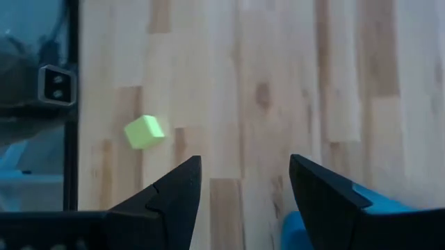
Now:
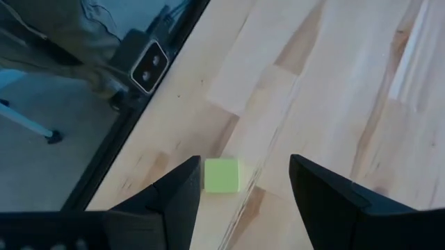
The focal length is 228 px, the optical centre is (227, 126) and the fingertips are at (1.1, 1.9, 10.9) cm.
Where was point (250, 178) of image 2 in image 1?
[169, 125]
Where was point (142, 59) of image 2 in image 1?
[44, 84]
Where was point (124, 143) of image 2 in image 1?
[78, 145]
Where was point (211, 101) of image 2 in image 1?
[118, 86]
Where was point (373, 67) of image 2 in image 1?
out of view
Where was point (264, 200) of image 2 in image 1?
[186, 134]
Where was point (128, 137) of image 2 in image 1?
[78, 140]
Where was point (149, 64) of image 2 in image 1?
[55, 85]
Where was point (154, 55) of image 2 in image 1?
[54, 76]
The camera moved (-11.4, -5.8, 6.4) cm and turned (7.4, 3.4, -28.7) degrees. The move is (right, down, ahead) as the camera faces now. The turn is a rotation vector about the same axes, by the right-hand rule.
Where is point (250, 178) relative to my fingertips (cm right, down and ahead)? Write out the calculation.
Same point in image 1: (169, 125)
Lens distortion: small
With the camera's turn undone = (169, 125) rotated by (-7.4, -3.4, 28.7) degrees = (155, 122)
Shift in x = 155 - 250 = -95 px
Pixels from centre = 155 - 227 = -72 px
Depth = (focal length * move right - pixels from centre * move ahead) / shift = (228 * (-11.4) - (-72) * 6.4) / (-95) = (-2599.2 - (-460.8)) / (-95) = -2138.4 / (-95) = 22.5 cm
Right of the camera = (x - centre x) * depth / focal length = (250 - 227) * 22.5 / 228 = 2.3 cm
Down from the camera = (y - centre y) * depth / focal length = (178 - 126) * 22.5 / 228 = 5.1 cm
From the fingertips = (right, down, depth) - fingertips = (2.3, 5.1, 22.5) - (1.1, 1.9, 10.9) = (1.2, 3.2, 11.6) cm
If I closed now, would that point be between the fingertips? no
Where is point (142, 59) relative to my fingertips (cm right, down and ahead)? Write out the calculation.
Same point in image 1: (44, 84)
Lens distortion: small
With the camera's turn undone = (44, 84) rotated by (-7.4, -3.4, 28.7) degrees = (66, 26)
Shift in x = 66 - 142 = -76 px
Pixels from centre = 66 - 227 = -161 px
Depth = (focal length * move right - pixels from centre * move ahead) / shift = (228 * (-11.4) - (-161) * 6.4) / (-76) = (-2599.2 - (-1030.4)) / (-76) = -1568.8 / (-76) = 20.6 cm
Right of the camera = (x - centre x) * depth / focal length = (142 - 227) * 20.6 / 228 = -7.7 cm
Down from the camera = (y - centre y) * depth / focal length = (59 - 126) * 20.6 / 228 = -6.1 cm
From the fingertips = (right, down, depth) - fingertips = (-7.7, -6.1, 20.6) - (1.1, 1.9, 10.9) = (-8.8, -8.0, 9.7) cm
If I closed now, would that point be between the fingertips? no
